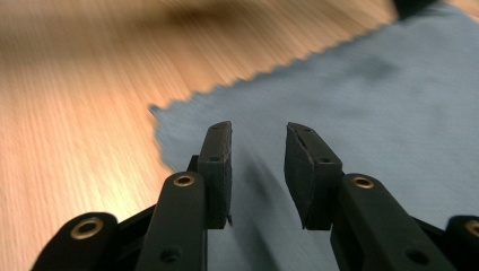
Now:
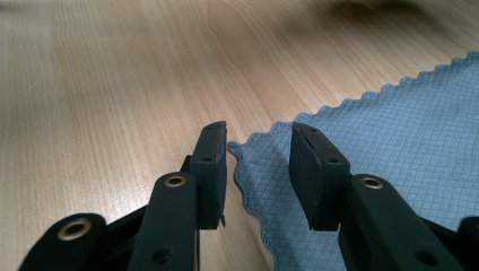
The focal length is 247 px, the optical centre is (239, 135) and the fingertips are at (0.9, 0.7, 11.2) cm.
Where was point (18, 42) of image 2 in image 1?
out of view
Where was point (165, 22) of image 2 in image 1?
[103, 19]
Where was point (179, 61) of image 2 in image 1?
[113, 51]
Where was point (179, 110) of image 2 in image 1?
[111, 89]
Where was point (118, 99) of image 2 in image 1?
[56, 86]
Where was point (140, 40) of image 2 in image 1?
[79, 35]
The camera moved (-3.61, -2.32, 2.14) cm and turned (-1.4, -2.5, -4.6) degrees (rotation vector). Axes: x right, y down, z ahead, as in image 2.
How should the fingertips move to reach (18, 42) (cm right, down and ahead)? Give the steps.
Same point in image 1: out of view, so can't triangulate
Estimated depth ≈ 14.4 cm
Right of the camera = (x − centre x) × depth ÷ focal length = (18 − 239) × 14.4 ÷ 247 = -12.9 cm
Down from the camera = (y − centre y) × depth ÷ focal length = (42 − 135) × 14.4 ÷ 247 = -5.4 cm
Offset = (right, down, depth) − fingertips = (-12.9, -5.4, 14.4) − (0.9, 0.7, 11.2) = (-13.8, -6.1, 3.2) cm
If I closed now, would that point be between the fingertips? no
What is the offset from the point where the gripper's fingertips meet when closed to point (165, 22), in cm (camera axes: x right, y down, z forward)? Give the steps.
Same point in image 1: (103, 19)
Lens distortion: small
With the camera's turn undone = (103, 19) rotated by (1.4, 2.5, 4.6) degrees = (125, 4)
Disparity in x = 125 − 165 = -40 px
Pixels from centre = 125 − 239 = -114 px
Depth = (focal length × move right − pixels from centre × move ahead) ÷ disparity = (247 × (-3.61) − (-114) × 2.14) ÷ (-40) = (-891.67 − (-243.96)) ÷ (-40) = -647.71 ÷ (-40) = 16.2 cm
Right of the camera = (x − centre x) × depth ÷ focal length = (165 − 239) × 16.2 ÷ 247 = -4.9 cm
Down from the camera = (y − centre y) × depth ÷ focal length = (22 − 135) × 16.2 ÷ 247 = -7.4 cm
Offset = (right, down, depth) − fingertips = (-4.9, -7.4, 16.2) − (0.9, 0.7, 11.2) = (-5.8, -8.1, 5.0) cm
If I closed now, would that point be between the fingertips? no
